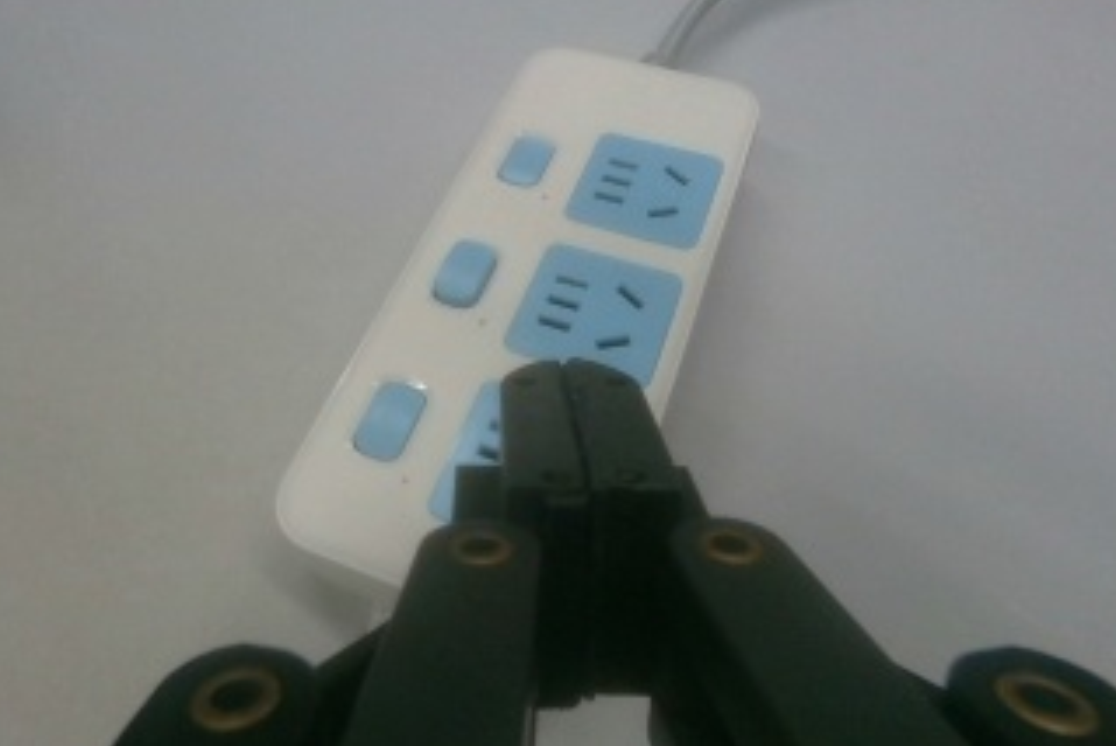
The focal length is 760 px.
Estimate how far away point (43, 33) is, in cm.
29.3
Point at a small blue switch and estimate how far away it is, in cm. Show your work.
Location: (390, 418)
Opposite edges: (371, 458), (408, 382)
Apparent size = √((408 − 371)² + (458 − 382)²) = 85 px
Real size ≈ 1.9 cm
Depth = focal length × real size ÷ apparent size = 760 × 1.9 ÷ 85 = 17.0 cm
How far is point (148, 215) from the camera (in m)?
0.241
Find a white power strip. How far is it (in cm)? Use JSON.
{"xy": [554, 274], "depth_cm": 18.4}
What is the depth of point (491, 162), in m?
0.207
